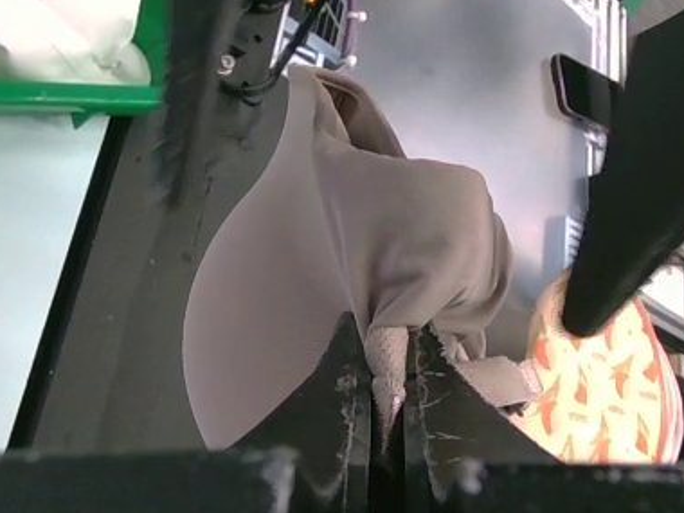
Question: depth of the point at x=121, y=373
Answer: around 403 mm

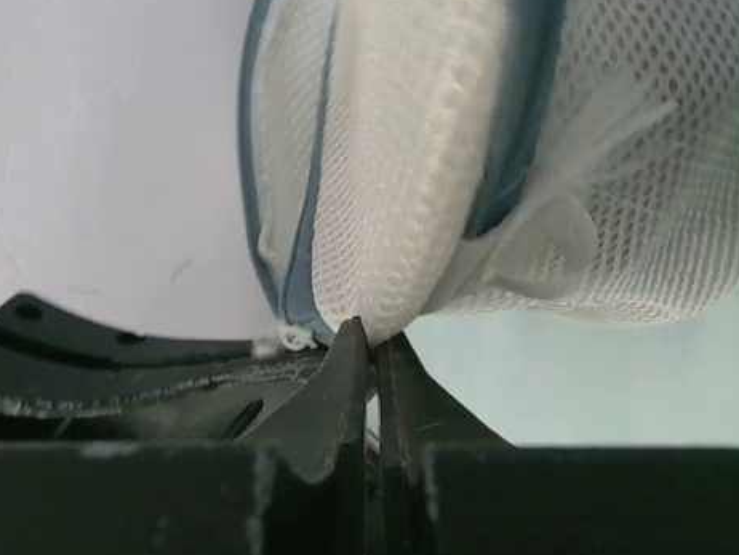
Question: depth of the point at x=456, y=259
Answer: around 124 mm

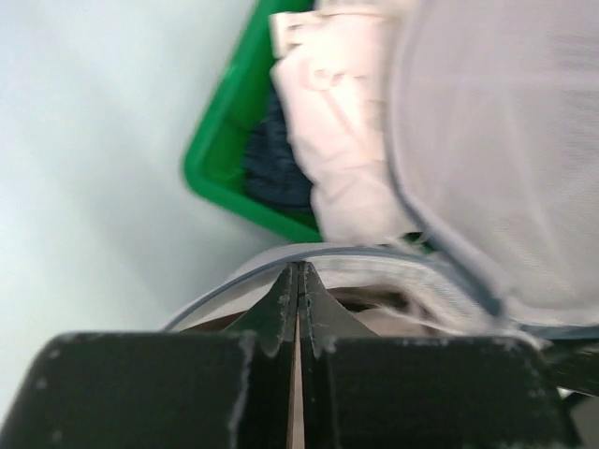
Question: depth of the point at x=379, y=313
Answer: around 153 mm

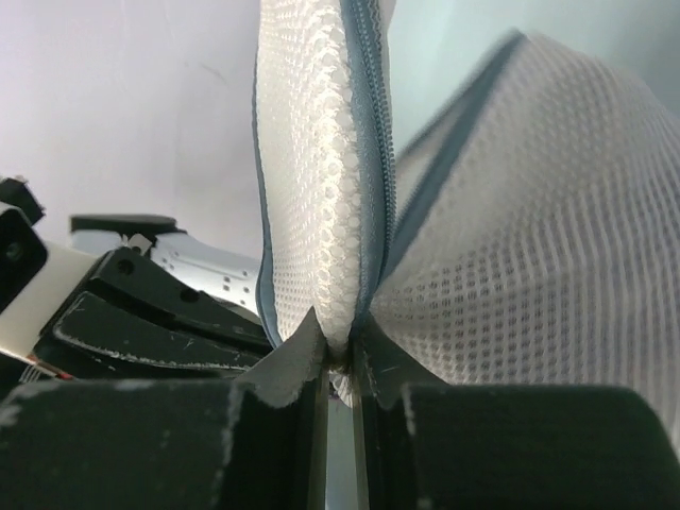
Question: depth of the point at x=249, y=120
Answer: around 651 mm

